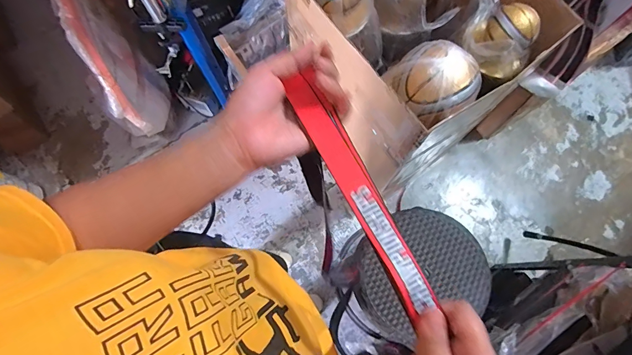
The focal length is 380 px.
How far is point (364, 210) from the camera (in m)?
0.322
